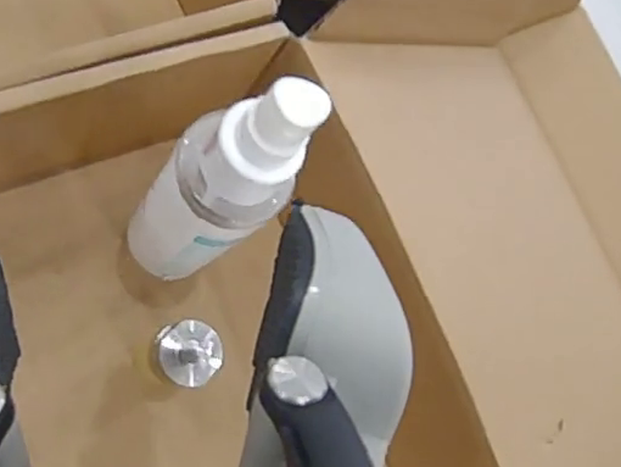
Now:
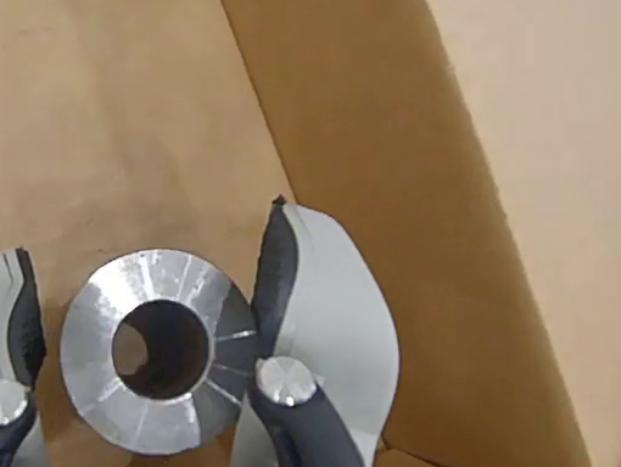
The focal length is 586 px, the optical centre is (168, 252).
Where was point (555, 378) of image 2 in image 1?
out of view
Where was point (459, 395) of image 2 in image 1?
out of view
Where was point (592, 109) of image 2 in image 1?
out of view
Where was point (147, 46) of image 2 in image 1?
out of view
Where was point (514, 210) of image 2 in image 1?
out of view
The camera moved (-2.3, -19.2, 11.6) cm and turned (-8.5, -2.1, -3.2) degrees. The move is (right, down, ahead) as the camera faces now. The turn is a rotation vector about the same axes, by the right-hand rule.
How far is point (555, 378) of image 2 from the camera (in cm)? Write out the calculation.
Same point in image 1: out of view, so can't triangulate
Depth ~ 10.9 cm
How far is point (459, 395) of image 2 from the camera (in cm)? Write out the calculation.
Same point in image 1: out of view, so can't triangulate
Depth ~ 13.3 cm
